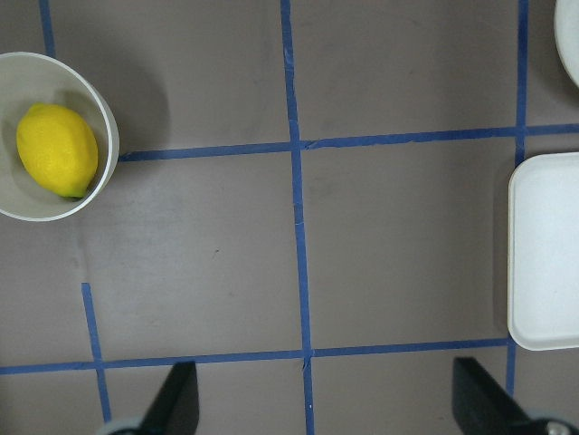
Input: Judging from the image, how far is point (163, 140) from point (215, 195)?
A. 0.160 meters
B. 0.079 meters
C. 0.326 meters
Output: B
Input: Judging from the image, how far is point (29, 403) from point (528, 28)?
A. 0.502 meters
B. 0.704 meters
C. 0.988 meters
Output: B
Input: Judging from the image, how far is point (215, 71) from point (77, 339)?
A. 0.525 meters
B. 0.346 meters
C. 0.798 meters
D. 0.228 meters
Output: B
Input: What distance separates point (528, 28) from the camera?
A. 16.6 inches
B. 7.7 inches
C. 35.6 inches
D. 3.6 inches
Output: A
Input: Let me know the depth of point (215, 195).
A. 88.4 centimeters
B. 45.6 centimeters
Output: B
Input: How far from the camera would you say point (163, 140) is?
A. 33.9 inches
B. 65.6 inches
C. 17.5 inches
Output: C
